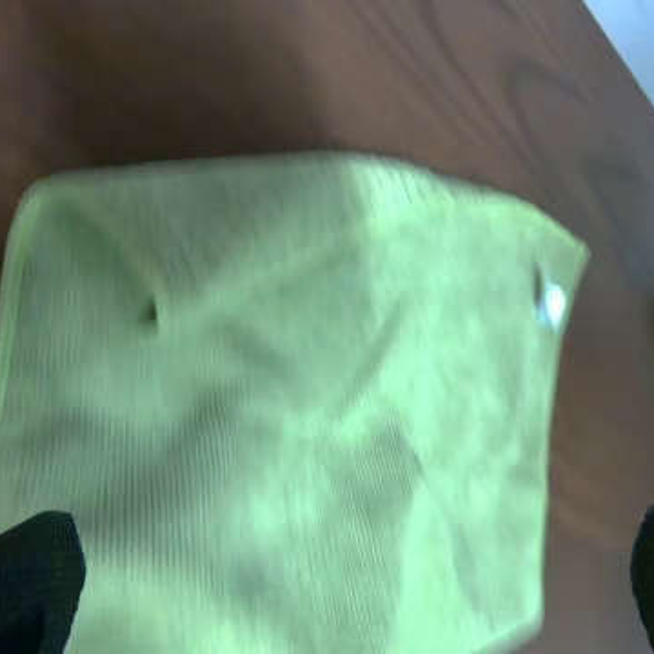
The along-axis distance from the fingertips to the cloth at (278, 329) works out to 5in.
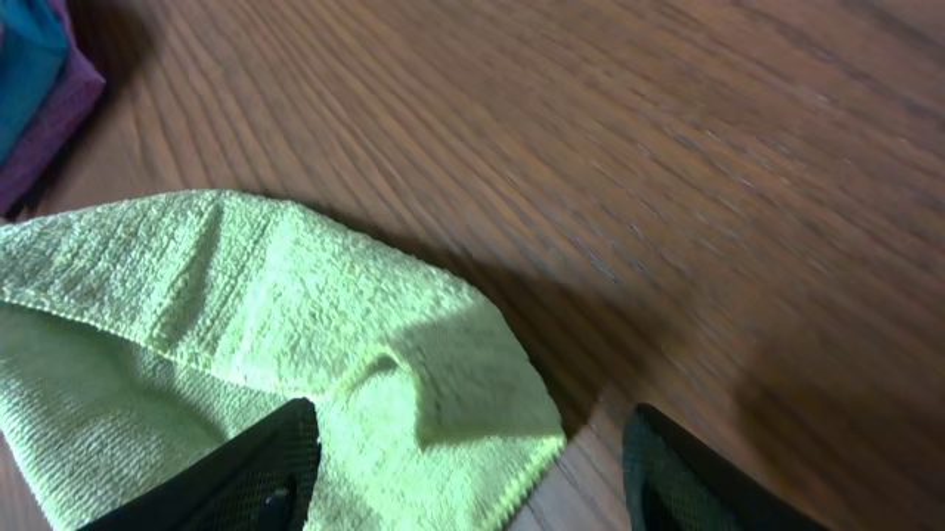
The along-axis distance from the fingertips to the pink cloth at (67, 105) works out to 9in.
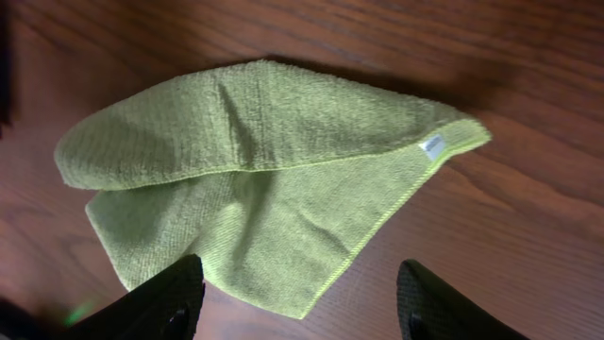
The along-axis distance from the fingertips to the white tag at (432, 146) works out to 4in.
